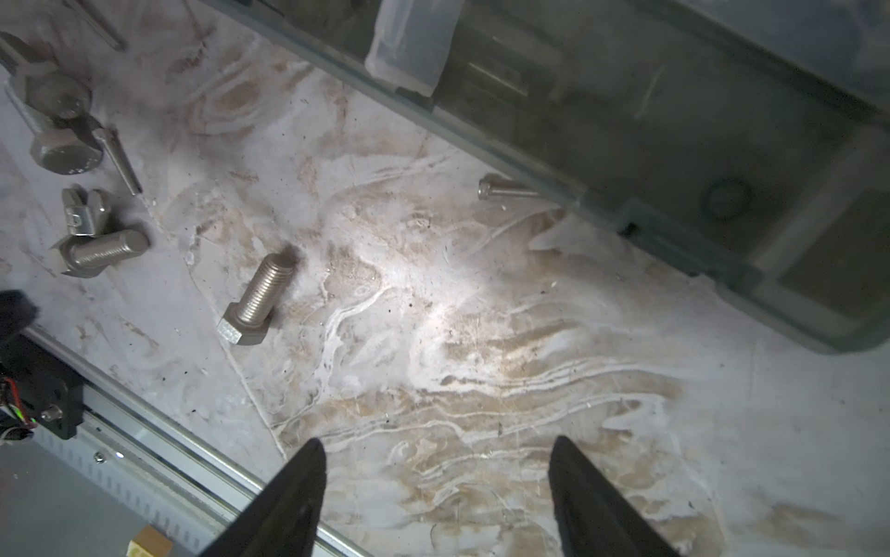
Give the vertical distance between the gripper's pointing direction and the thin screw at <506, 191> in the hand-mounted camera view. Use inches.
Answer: up by 2.3
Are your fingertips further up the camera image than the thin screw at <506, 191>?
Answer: no
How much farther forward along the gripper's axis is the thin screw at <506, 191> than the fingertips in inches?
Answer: 3.0
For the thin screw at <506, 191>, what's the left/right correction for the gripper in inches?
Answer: right by 1.2
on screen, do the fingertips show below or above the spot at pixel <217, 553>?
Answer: above
